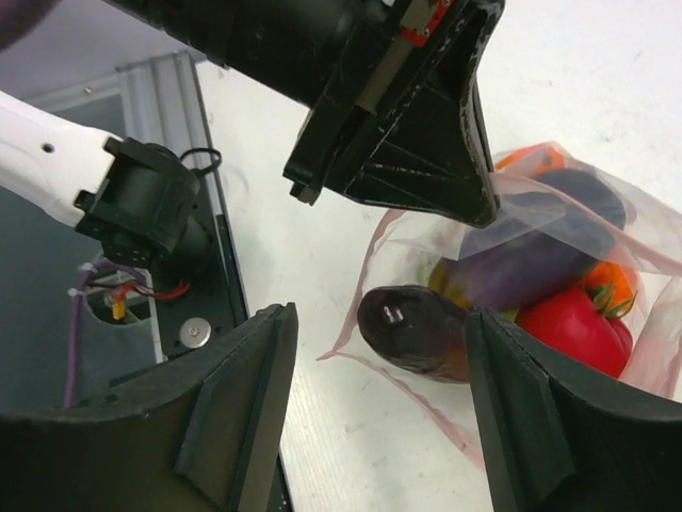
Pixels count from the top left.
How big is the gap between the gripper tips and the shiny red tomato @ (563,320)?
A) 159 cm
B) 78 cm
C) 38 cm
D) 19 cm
D

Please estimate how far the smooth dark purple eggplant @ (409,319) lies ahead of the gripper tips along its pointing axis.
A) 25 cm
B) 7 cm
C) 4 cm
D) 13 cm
C

